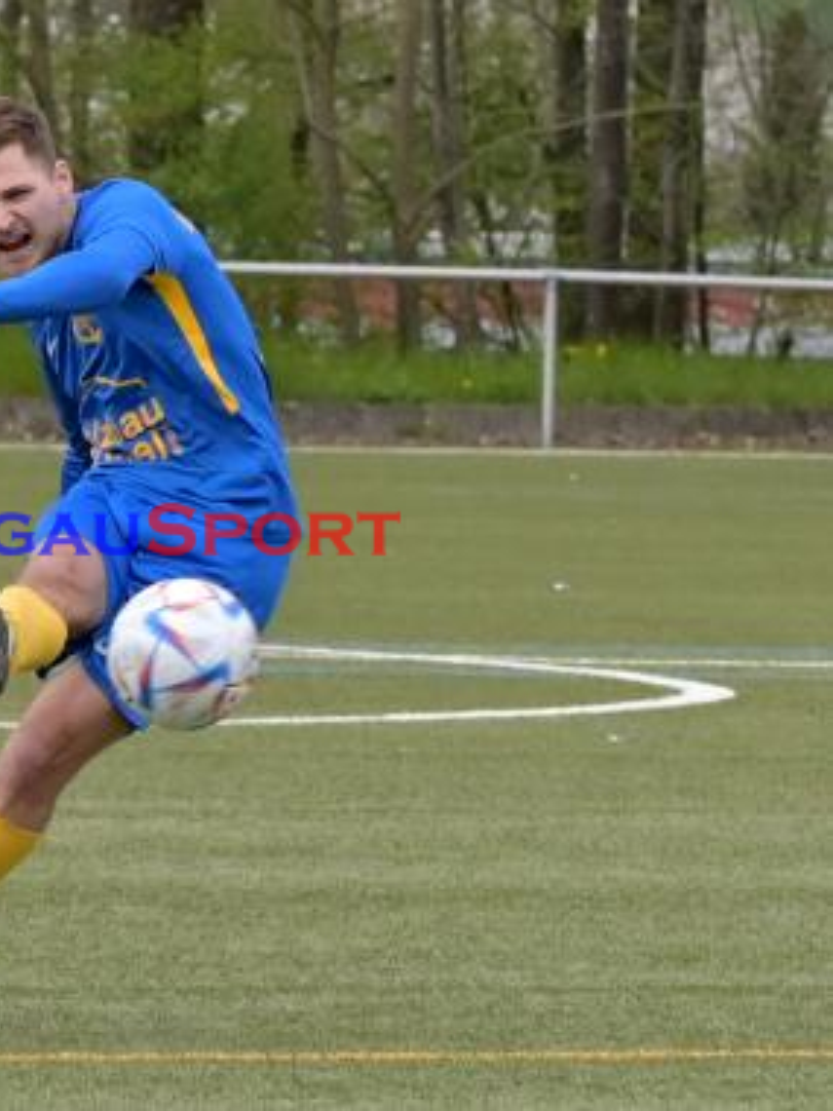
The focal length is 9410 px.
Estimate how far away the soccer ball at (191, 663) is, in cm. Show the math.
Edges: (104, 653), (258, 653)
Physical size ~ 26.9 cm
Size in pixels = 258 - 104 = 154 px
Distance from the camera = focal length * physical size / size in pixels = 9410 * 26.9 / 154 = 1643.7 cm
